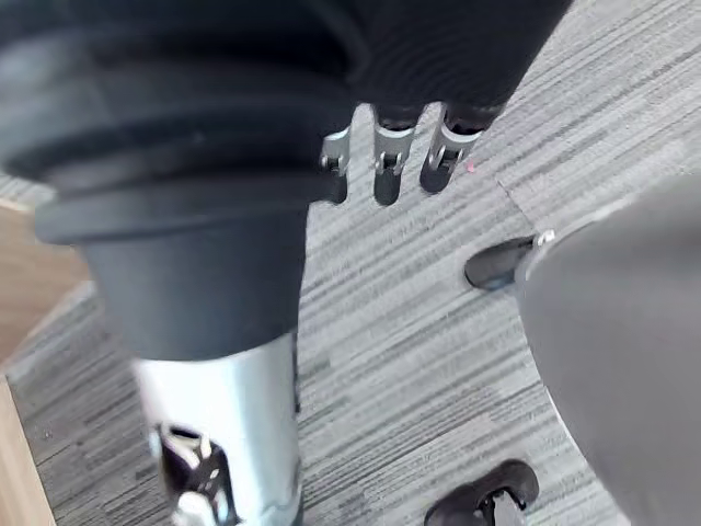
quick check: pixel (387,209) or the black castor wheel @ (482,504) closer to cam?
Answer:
the black castor wheel @ (482,504)
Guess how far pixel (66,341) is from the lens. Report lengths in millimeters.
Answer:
719 millimeters
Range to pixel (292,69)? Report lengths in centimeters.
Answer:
4.0 centimeters
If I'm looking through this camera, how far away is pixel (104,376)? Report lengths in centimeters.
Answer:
68.6 centimeters
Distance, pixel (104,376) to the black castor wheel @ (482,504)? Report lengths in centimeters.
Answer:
73.8 centimeters
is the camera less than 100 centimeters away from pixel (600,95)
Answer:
yep
